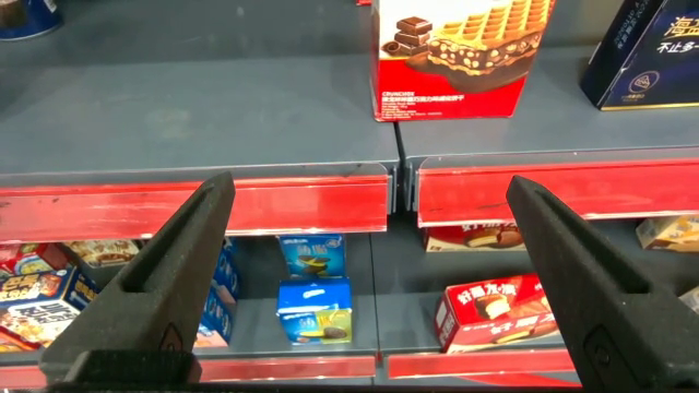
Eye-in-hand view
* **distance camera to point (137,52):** 30 centimeters
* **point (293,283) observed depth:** 45 centimeters
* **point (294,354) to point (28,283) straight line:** 34 centimeters
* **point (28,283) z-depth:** 44 centimeters
